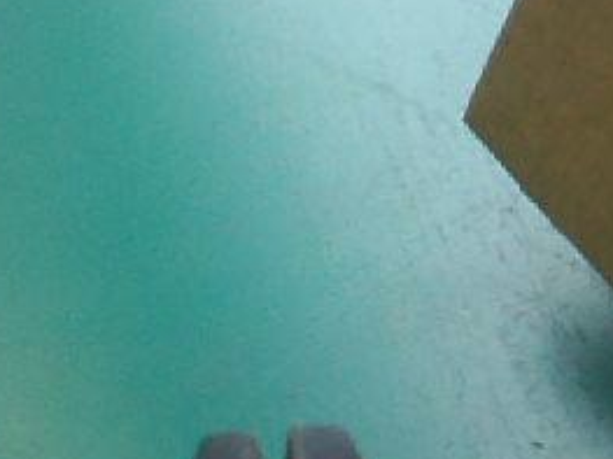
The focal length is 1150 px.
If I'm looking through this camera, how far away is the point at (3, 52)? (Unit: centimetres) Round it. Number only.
57
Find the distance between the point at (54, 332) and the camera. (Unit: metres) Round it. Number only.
0.48
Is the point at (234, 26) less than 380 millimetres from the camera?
no
